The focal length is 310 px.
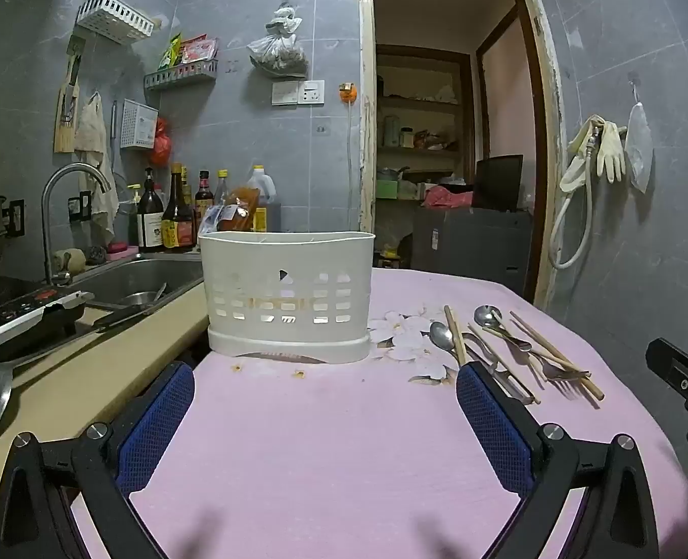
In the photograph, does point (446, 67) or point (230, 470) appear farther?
point (446, 67)

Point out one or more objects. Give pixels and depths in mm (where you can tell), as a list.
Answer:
- faucet (45, 218)
- pink table cloth (320, 439): 204 mm
- sink (138, 283): 737 mm
- white slotted utensil holder (288, 290): 300 mm

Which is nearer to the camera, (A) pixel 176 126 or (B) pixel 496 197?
(A) pixel 176 126

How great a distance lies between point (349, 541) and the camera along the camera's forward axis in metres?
0.12

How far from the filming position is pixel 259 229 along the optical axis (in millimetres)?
895

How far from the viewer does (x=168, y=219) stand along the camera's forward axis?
78.4 centimetres

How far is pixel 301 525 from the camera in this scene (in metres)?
0.13

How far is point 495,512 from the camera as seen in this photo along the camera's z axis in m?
0.13

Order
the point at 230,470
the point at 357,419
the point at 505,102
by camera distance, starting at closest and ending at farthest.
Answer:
1. the point at 230,470
2. the point at 357,419
3. the point at 505,102

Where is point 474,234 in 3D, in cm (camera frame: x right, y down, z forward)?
(60.9, -20.4, 133.9)

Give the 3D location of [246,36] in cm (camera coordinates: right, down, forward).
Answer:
(-32.8, -86.2, 80.9)

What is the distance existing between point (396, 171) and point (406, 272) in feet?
5.30

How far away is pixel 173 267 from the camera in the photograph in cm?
76.0

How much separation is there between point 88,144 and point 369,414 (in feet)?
2.95

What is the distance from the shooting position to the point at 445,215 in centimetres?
131.8

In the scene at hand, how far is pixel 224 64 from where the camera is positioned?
84.1cm

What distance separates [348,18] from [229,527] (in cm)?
123.3

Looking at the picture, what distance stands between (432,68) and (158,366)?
2.56m
